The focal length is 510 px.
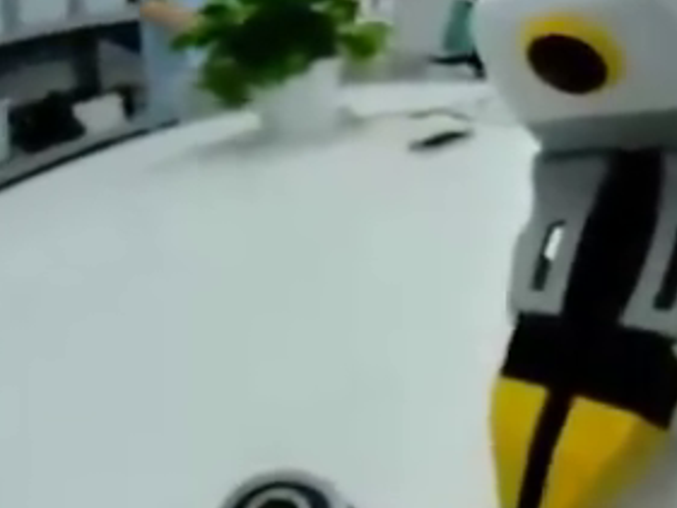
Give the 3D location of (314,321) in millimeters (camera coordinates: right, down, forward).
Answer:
(-13, 35, 274)

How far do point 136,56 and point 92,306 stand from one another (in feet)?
9.171

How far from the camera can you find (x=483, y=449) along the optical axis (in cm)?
17.1

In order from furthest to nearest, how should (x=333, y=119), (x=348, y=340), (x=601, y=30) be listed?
(x=333, y=119) → (x=348, y=340) → (x=601, y=30)

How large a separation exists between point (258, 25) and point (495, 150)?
0.414 m

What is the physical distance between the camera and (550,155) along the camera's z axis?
0.545ft

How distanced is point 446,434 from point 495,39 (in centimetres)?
13.8

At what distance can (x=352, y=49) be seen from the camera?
0.784 metres

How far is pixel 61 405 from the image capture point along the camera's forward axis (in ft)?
0.748

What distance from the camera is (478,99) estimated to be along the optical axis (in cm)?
118.3

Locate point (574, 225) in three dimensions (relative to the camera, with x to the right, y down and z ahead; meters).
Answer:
(0.073, -0.010, 0.148)

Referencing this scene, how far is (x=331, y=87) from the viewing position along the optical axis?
84.0 cm

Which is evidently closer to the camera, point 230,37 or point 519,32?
point 519,32

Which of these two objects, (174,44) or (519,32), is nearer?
(519,32)

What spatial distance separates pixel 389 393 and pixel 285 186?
371 millimetres

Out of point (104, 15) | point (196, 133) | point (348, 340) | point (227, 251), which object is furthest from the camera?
point (104, 15)

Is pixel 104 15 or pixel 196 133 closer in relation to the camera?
pixel 196 133

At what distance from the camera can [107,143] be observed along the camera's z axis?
236.6cm

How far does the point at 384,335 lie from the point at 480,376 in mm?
58

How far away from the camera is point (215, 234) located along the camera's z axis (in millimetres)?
431

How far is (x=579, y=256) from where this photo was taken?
5.62 inches

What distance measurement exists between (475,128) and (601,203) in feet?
2.248

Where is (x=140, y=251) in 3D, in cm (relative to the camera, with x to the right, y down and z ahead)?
(-17.1, -0.5, 41.8)
